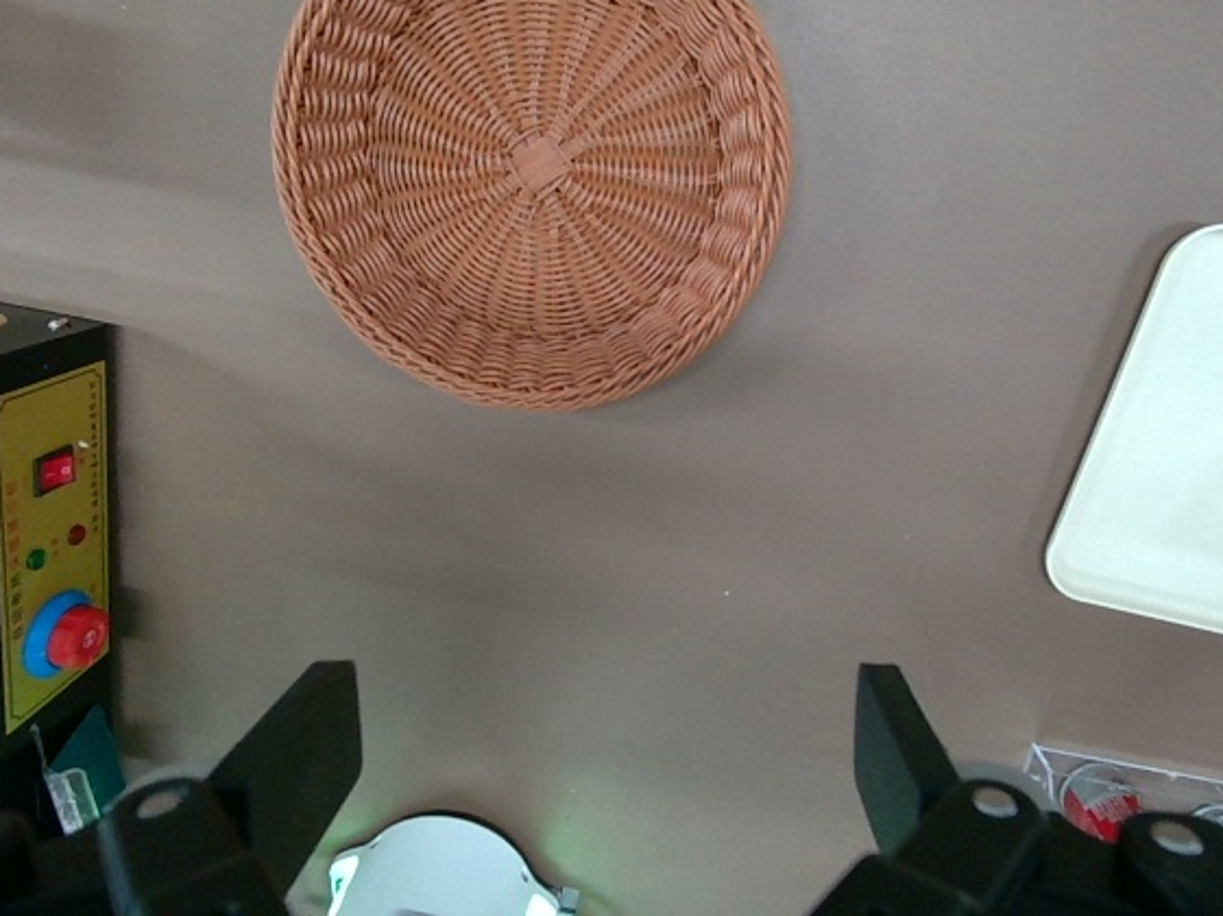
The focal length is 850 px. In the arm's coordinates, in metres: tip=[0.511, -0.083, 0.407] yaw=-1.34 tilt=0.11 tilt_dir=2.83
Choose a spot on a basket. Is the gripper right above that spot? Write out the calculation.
Basket: pixel (533, 110)
Spot straight below the gripper: (686, 339)
Error right in the picture ≈ -0.092 m
Error up in the picture ≈ 0.135 m
Picture right, in the arm's axes = (cos(yaw), sin(yaw)) = (cos(-1.34), sin(-1.34)) = (0.229, -0.973)
Picture up, in the arm's axes = (-sin(yaw), cos(yaw)) = (0.973, 0.229)
Move = error right · picture right + error up · picture up = -0.092 · (0.229, -0.973) + 0.135 · (0.973, 0.229) = (0.110, 0.120) m
Target = tip + move = (0.511, -0.083) + (0.110, 0.120) = (0.621, 0.037) m
Distance to move = √(0.110² + 0.120²) = 0.163 m
Lined up (within 0.02 m)? 0.163 ≥ 0.02, so no
